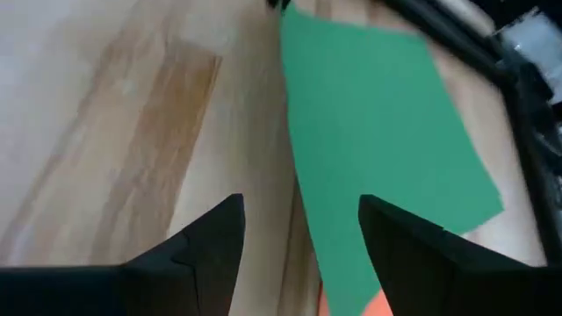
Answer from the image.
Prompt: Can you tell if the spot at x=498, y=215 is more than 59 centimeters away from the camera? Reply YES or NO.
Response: NO

